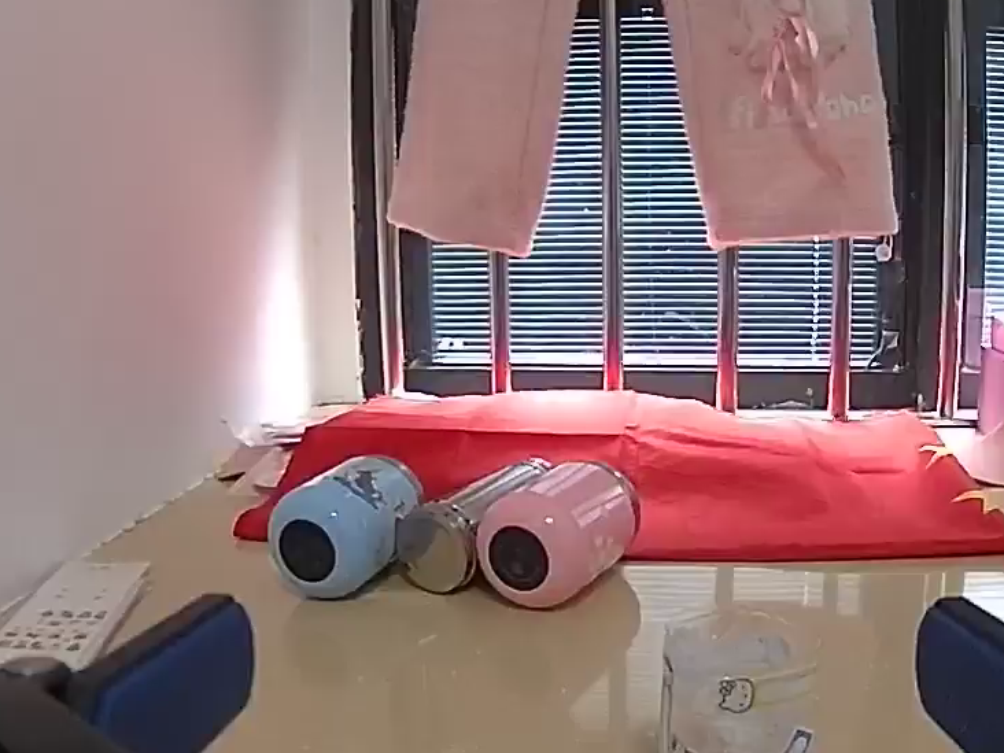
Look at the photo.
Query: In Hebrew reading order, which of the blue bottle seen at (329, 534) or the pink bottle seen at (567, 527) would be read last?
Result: the blue bottle
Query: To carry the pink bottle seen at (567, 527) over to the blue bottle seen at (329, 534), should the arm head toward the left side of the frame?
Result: yes
